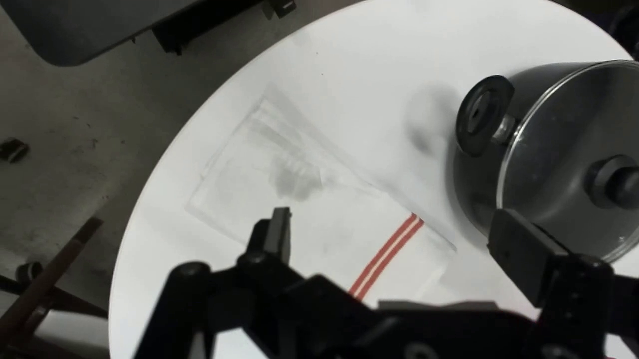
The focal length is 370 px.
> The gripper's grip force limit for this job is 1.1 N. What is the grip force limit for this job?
The grip force limit for this job is 1.1 N.
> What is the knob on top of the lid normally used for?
It is used to hold and lift the lid.
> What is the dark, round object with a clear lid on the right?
A cooking pot
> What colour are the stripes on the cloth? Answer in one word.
Red
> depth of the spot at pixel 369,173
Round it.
45 cm
